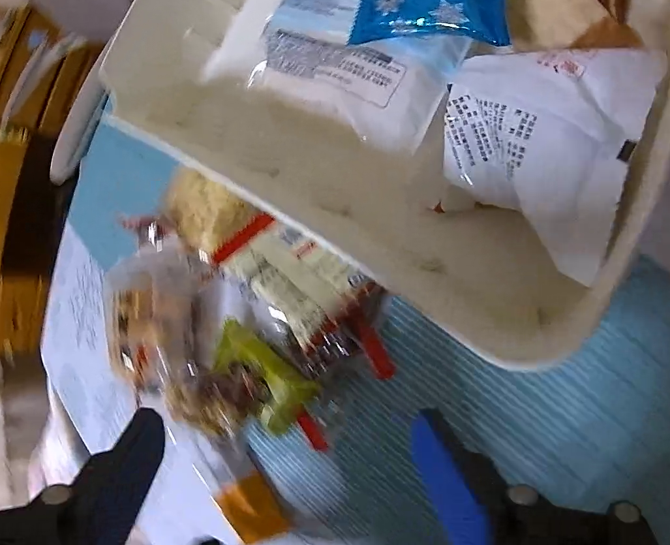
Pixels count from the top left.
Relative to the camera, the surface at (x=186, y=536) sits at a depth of 28 cm.
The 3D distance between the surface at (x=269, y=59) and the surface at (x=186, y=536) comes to 38 cm.
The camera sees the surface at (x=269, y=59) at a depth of 21 cm.
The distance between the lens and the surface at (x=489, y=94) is 13 cm.
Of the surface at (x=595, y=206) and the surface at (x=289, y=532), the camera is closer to the surface at (x=595, y=206).
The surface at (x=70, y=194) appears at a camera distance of 132 cm.
